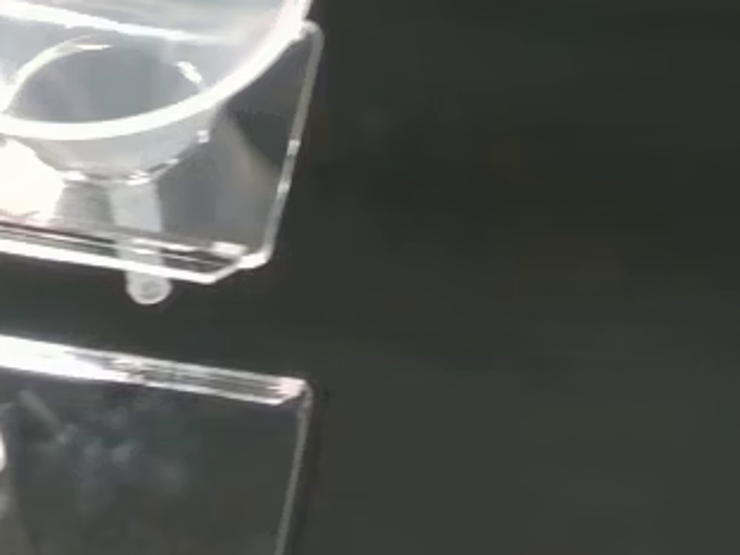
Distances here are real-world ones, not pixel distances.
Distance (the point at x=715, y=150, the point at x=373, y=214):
6in.
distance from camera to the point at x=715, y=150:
22in.
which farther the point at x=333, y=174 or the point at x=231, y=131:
The point at x=333, y=174.
